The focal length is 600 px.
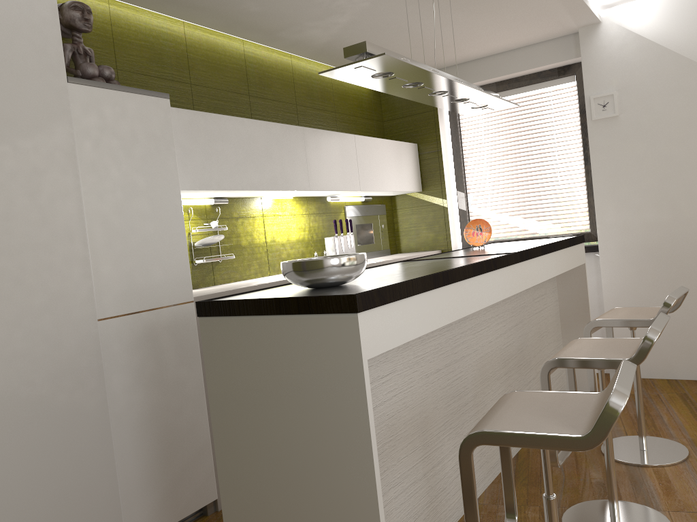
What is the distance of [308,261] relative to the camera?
2.02 meters

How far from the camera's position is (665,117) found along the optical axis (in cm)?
428

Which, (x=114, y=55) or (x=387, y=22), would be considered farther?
(x=387, y=22)

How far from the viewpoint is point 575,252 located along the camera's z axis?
3945mm

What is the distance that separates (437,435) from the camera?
2547 millimetres

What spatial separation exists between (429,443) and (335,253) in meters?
2.29

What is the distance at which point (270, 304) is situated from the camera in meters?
1.89

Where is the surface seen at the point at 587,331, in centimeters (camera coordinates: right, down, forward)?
(123, 36, 311)

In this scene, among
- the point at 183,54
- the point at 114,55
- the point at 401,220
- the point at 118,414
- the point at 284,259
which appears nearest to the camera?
the point at 118,414

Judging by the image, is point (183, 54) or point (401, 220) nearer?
point (183, 54)

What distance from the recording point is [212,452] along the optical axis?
9.89 feet

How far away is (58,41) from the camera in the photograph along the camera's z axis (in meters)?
2.47

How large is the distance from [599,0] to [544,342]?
2.43m

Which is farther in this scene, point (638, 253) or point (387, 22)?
point (638, 253)

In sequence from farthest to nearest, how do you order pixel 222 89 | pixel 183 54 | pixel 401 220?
pixel 401 220
pixel 222 89
pixel 183 54

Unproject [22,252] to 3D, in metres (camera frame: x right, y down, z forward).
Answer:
(-1.23, -0.03, 2.29)

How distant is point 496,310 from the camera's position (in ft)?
10.6

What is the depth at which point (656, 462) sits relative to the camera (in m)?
3.01

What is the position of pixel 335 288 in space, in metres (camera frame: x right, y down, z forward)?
(-0.04, 0.09, 2.04)

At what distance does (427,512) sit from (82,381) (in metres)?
1.50

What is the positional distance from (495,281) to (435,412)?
63 cm

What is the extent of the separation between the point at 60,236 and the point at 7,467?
0.88 m

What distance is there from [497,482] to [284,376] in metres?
1.64
